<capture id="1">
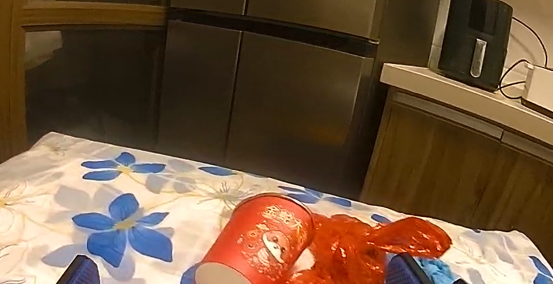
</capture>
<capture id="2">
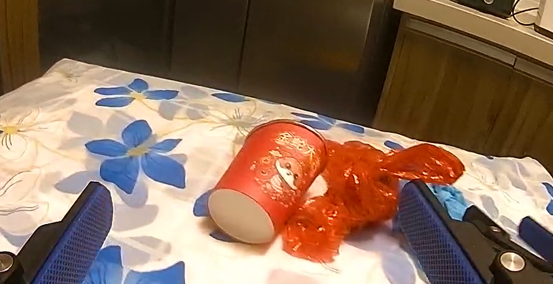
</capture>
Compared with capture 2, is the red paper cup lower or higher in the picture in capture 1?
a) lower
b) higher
a)
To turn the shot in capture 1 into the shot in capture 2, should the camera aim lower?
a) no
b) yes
b)
